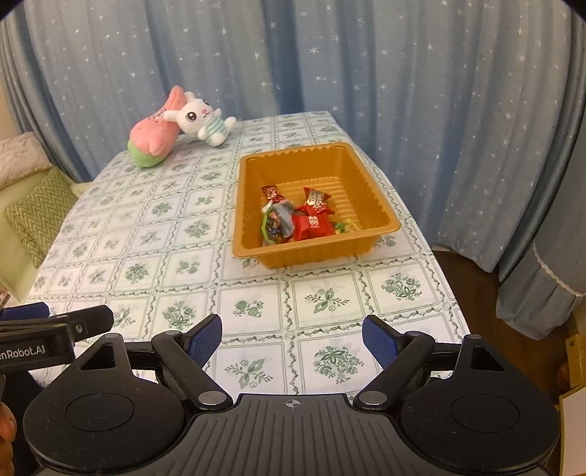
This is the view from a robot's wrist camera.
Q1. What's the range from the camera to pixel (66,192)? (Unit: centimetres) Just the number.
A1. 107.1

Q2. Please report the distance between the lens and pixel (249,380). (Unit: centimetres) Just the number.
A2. 28.1

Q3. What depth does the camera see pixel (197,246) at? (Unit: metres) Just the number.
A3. 0.441

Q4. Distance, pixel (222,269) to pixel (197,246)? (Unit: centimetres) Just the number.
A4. 7.8

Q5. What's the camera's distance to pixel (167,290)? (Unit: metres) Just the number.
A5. 0.382

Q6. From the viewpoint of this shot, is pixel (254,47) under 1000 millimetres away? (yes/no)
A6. Yes

